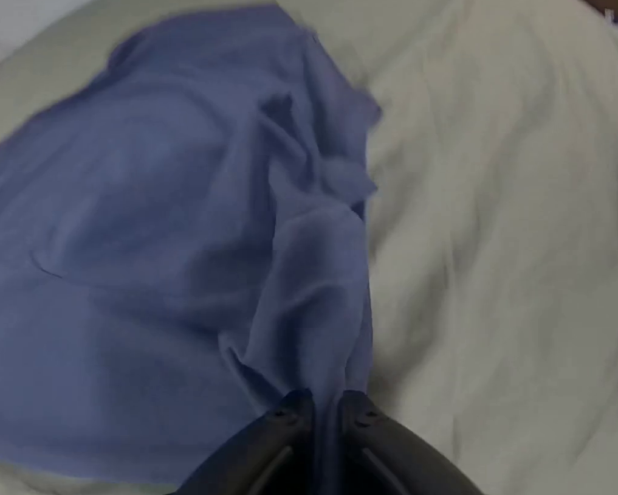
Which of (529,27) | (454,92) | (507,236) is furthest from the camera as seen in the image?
(529,27)

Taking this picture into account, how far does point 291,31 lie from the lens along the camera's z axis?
25.6 centimetres

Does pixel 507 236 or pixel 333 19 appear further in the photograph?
pixel 333 19

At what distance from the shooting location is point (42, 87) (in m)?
0.391

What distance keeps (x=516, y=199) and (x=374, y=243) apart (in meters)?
0.083

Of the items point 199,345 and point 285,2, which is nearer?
point 199,345

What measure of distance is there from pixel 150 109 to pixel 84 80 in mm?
217

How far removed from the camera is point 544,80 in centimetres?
20.4

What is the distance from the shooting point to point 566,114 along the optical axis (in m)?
0.185

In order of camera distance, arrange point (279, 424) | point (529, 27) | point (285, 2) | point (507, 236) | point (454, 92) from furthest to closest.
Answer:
point (285, 2), point (529, 27), point (454, 92), point (507, 236), point (279, 424)

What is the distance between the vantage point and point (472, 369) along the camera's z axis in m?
0.127

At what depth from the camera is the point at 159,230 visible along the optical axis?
0.189 metres

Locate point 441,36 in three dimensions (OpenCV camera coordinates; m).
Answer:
(0.111, -0.180, 0.246)

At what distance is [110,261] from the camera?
0.186 metres

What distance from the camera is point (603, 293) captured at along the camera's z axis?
0.419ft

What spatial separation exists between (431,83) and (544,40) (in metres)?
0.149

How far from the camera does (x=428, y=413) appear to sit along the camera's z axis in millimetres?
123

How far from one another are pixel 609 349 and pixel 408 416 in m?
0.101

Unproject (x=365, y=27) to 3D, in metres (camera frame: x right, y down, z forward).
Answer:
(0.049, -0.200, 0.271)

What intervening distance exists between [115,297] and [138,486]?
101 mm

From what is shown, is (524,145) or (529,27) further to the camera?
(529,27)

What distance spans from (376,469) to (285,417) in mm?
31

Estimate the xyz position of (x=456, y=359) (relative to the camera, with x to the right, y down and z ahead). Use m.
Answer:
(0.061, 0.047, 0.131)
